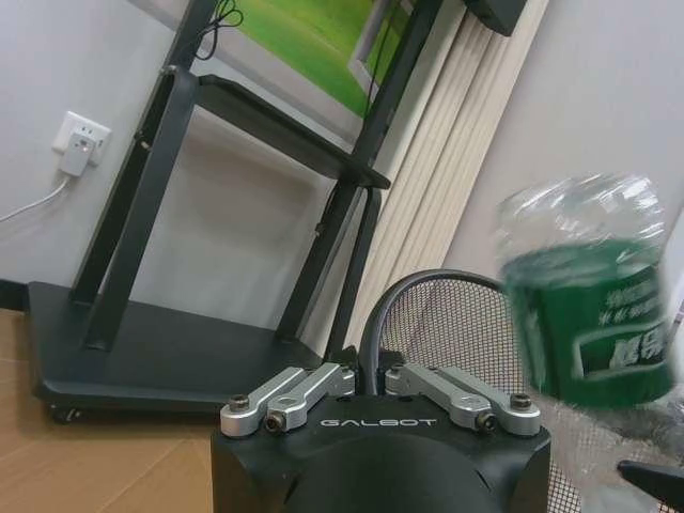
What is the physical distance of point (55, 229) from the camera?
0.895 meters

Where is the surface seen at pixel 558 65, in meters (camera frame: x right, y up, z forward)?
(0.695, 0.634, 1.350)

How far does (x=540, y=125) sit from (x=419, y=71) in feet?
1.424

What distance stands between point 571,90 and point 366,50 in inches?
25.77

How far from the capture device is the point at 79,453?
1.903 feet

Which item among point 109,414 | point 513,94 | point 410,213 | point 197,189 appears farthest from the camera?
point 513,94

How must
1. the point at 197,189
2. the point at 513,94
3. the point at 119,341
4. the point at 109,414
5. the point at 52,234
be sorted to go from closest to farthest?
the point at 109,414 → the point at 119,341 → the point at 52,234 → the point at 197,189 → the point at 513,94

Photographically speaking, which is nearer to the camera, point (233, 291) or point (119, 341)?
point (119, 341)

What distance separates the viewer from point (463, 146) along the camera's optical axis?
52.80 inches

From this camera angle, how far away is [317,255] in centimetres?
117.8

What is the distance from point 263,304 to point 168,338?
0.398 meters

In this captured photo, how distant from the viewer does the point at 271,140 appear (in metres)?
0.989

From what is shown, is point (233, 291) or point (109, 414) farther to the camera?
point (233, 291)

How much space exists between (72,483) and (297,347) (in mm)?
708

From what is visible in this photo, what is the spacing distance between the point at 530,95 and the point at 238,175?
0.999 metres

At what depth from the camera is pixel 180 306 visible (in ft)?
3.613

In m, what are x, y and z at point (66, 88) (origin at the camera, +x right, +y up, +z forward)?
(-0.558, 0.350, 0.842)

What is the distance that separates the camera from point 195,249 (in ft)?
3.564

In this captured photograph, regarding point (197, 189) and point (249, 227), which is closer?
point (197, 189)

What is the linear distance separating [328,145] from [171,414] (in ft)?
1.986

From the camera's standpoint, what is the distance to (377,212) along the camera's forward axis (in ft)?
3.546

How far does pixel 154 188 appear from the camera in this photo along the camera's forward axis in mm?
717

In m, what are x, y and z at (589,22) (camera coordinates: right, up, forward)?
(0.775, 0.753, 1.316)
